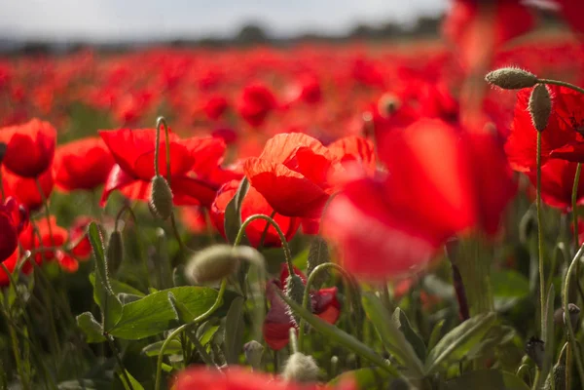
spatial distance the green leaf at x=163, y=311 to the seed pod at x=511, y=78: 6.8 inches
the blurred red flower at x=181, y=165 to the red poppy flower at x=419, y=199 straight line: 8.6 inches
lens-to-seed pod at x=511, y=78 distance: 15.7 inches
range to the red poppy flower at x=419, y=199: 12.6 inches
Euclidean distance point x=473, y=10 to point x=396, y=163: 2.4 inches
